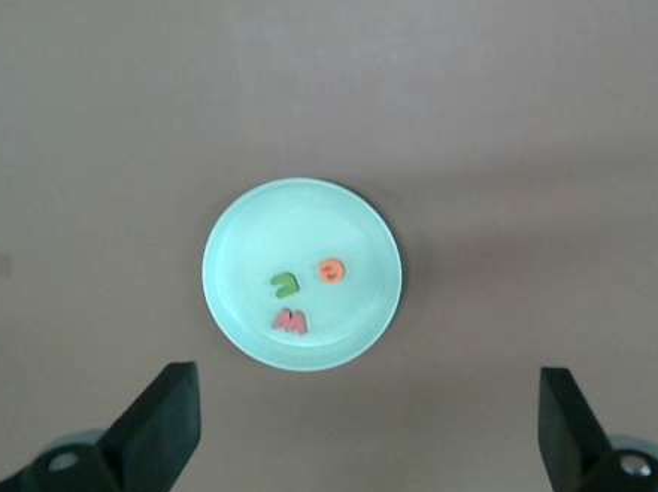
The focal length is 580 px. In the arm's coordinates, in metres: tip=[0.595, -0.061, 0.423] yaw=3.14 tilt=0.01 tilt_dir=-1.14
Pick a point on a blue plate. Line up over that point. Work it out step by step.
Blue plate: pixel (300, 258)
Spot straight below the gripper: (399, 181)
Offset right in the picture ≈ -0.103 m
Offset up in the picture ≈ -0.079 m
Picture right, in the arm's axes = (cos(yaw), sin(yaw)) = (cos(3.14), sin(3.14)) = (-1.000, 0.002)
Picture up, in the arm's axes = (-sin(yaw), cos(yaw)) = (-0.002, -1.000)
Move = offset right × picture right + offset up × picture up = -0.103 × (-1.000, 0.002) + (-0.079) × (-0.002, -1.000) = (0.103, 0.079) m
Goal = tip + move = (0.595, -0.061) + (0.103, 0.079) = (0.698, 0.018) m
Distance to move = √(0.103² + 0.079²) = 0.130 m
Lined up before moving (within 0.02 m)? 0.130 ≥ 0.02, so no
